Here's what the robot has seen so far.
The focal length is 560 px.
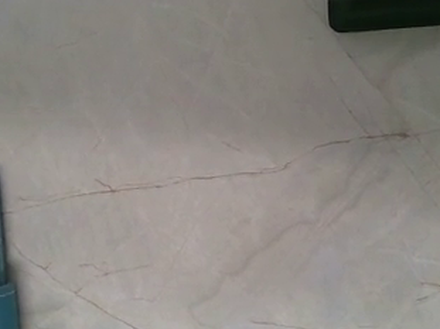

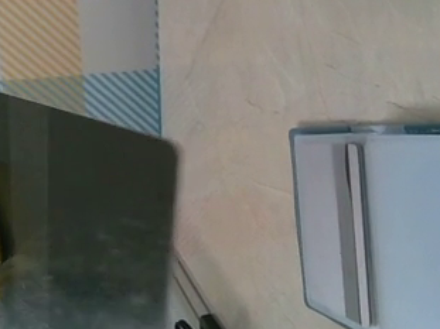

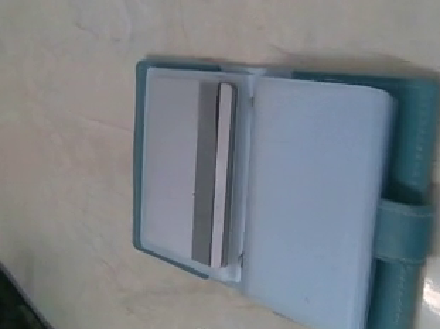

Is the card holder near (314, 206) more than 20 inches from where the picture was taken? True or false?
false
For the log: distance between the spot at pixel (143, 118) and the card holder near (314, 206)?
4.5 inches
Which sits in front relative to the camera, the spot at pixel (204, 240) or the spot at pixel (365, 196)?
the spot at pixel (365, 196)
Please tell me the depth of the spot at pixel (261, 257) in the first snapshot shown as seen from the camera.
7.0 inches
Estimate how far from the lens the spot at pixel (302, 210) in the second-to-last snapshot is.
12.0 inches
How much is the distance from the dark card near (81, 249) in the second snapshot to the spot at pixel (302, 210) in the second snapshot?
8.0 inches
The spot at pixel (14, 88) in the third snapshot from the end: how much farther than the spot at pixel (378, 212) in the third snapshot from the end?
1.2 inches
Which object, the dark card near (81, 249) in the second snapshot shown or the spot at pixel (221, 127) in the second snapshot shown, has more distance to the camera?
the spot at pixel (221, 127) in the second snapshot shown
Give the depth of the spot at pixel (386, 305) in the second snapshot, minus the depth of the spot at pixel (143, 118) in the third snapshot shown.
-1.8 inches
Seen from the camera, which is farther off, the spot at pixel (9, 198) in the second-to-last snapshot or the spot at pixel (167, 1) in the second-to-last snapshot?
the spot at pixel (167, 1) in the second-to-last snapshot
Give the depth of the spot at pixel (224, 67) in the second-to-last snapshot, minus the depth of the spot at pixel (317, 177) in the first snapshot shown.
9.5 inches
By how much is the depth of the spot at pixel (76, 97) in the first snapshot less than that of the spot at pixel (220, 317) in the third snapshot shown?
3.3 inches
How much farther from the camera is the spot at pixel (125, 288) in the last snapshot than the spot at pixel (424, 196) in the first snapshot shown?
6.5 inches
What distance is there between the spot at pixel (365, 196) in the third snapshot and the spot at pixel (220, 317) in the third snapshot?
4.4 inches
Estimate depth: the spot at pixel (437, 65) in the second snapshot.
8.3 inches
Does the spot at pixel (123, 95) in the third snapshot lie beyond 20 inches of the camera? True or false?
false
